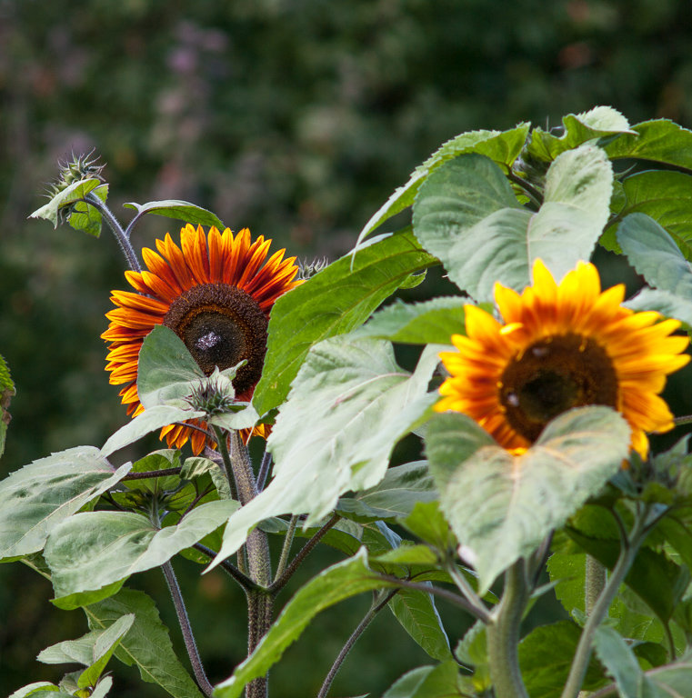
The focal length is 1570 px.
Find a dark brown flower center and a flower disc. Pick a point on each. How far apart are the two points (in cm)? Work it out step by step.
Dark brown flower center: at (556, 382), depth ≈ 86.6 cm
Flower disc: at (561, 358), depth ≈ 86.5 cm
Gap in the image plane ≈ 1.3 cm
Depth gap = 86.6 − 86.5 = 0.1 cm
Distance = √(gap in the image plane² + depth gap²) = √(1.3² + 0.1²) = 1.3 cm
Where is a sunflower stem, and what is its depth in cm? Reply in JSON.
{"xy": [115, 230], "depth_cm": 127.2}
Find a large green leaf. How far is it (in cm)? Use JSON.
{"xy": [336, 430], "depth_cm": 93.3}
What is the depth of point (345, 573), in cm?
87.8
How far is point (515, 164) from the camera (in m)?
1.107
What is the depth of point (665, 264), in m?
0.943
